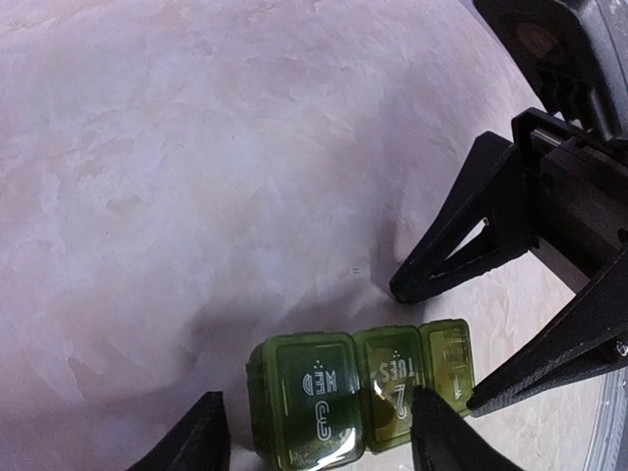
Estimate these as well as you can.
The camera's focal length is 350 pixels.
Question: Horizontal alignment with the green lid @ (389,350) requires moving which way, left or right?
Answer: right

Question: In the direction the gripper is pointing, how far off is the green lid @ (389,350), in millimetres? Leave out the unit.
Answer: 15

